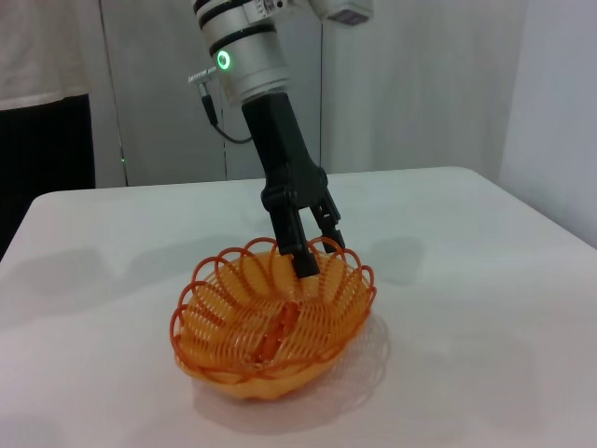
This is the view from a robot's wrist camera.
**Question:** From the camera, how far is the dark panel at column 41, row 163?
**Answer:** 104.6 centimetres.

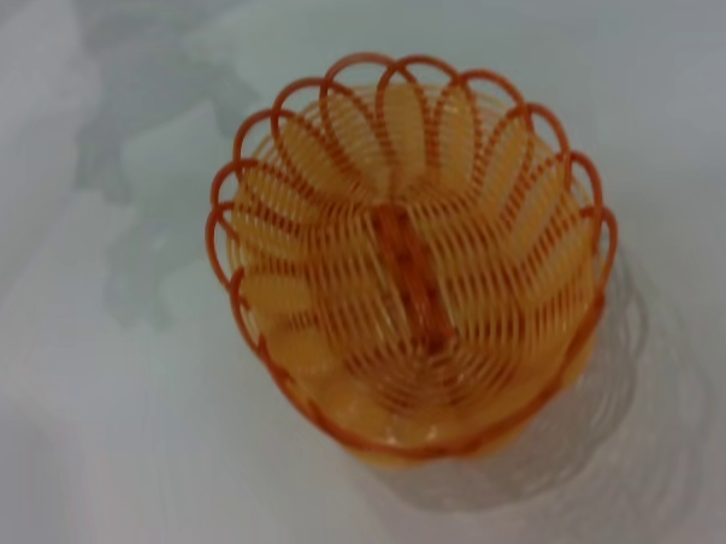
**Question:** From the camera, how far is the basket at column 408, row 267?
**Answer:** 28.9 centimetres.

